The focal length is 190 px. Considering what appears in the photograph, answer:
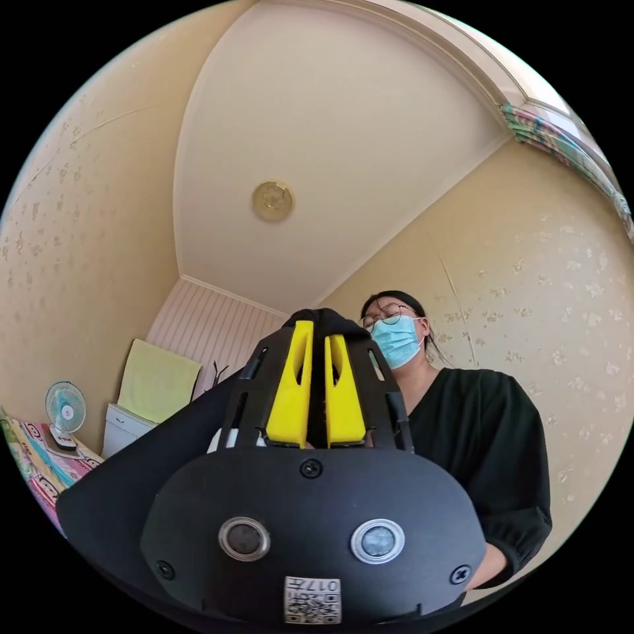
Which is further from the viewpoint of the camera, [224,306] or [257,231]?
[224,306]

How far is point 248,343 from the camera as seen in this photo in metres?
3.238

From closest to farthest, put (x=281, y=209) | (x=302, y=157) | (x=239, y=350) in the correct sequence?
(x=302, y=157)
(x=281, y=209)
(x=239, y=350)

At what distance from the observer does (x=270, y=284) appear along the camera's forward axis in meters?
3.201

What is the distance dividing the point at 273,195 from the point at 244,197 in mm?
380

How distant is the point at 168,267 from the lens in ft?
8.147

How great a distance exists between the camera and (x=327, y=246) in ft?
7.988

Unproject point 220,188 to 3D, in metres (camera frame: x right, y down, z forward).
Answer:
(-1.205, -1.630, 1.713)

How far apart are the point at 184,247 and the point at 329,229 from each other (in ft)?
7.970

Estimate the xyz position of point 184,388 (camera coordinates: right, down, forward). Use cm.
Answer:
(-190.6, 92.2, 210.9)

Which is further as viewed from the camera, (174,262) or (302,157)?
(174,262)

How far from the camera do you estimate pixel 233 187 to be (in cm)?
171.3

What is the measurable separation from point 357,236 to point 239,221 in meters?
1.589

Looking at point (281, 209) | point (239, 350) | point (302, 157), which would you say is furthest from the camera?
point (239, 350)

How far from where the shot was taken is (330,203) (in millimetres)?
1886

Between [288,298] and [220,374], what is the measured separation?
1.817 metres

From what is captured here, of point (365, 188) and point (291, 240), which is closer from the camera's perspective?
point (365, 188)

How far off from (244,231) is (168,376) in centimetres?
231.8

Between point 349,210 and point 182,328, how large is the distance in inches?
126.29

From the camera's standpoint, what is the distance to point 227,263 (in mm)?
2812

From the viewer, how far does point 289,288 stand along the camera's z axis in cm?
325.3

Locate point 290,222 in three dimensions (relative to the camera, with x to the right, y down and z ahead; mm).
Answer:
(-370, -1273, 2137)

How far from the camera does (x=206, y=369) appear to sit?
8.624 ft
